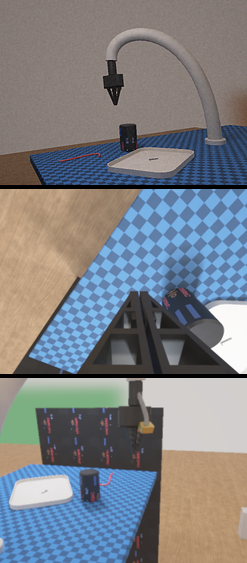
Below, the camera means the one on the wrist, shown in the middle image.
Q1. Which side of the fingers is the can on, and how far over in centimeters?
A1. Right 10.4 cm

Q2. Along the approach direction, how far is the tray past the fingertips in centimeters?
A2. 19.5 cm

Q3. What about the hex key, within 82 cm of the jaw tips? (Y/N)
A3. Y

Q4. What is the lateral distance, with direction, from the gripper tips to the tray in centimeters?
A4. Right 28.3 cm

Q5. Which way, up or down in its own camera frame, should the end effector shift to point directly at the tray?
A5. Down

